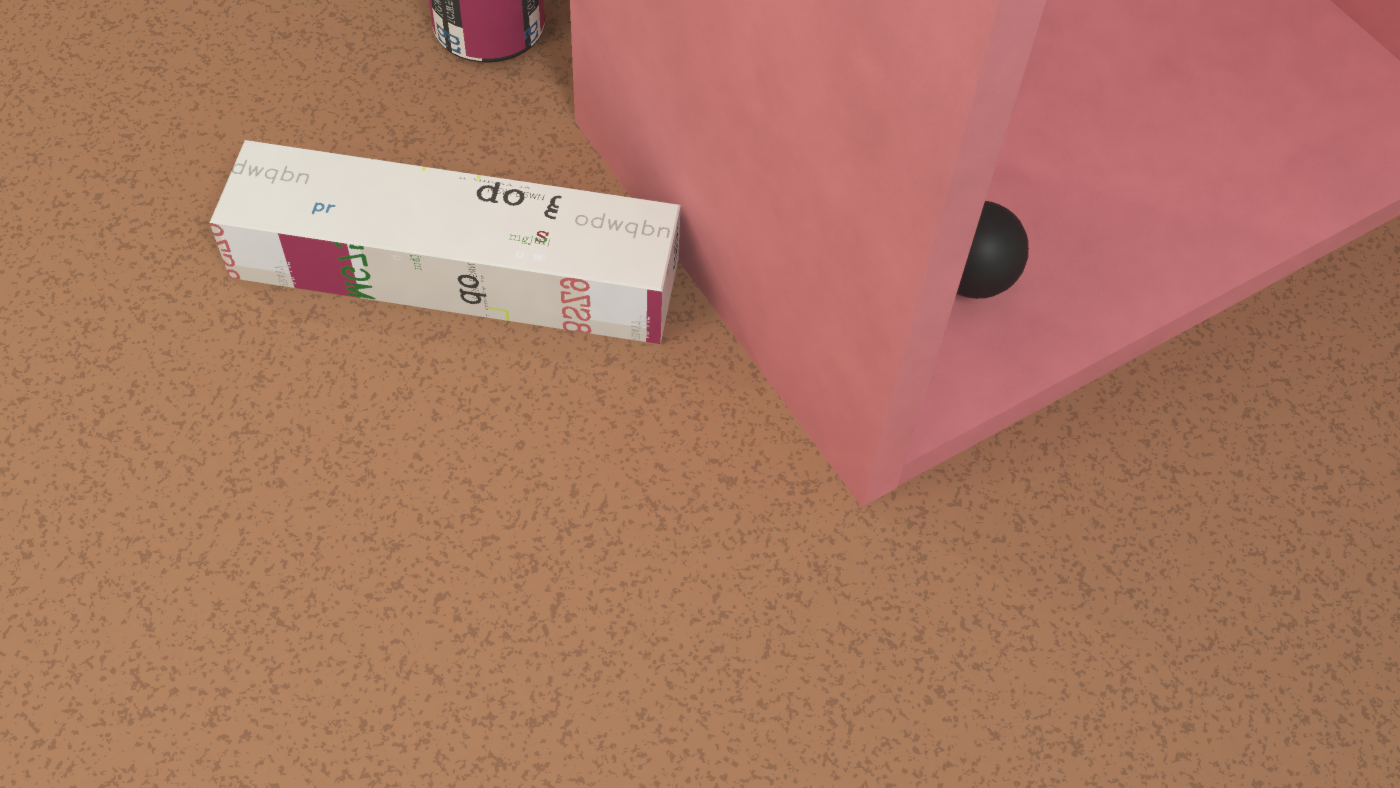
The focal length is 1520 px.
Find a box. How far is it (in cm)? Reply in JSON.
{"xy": [449, 241], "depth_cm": 60.7}
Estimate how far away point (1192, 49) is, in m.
0.713
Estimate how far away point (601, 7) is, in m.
0.606
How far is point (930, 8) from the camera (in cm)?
40.1
